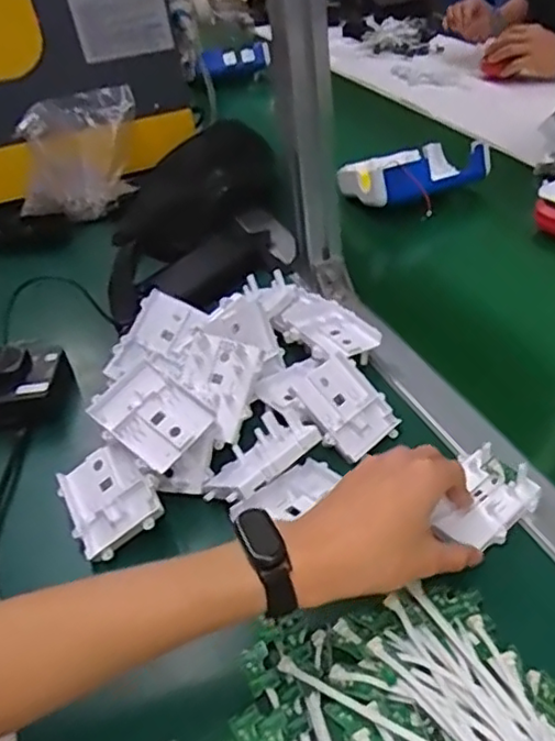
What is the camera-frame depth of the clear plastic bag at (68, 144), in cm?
90.4
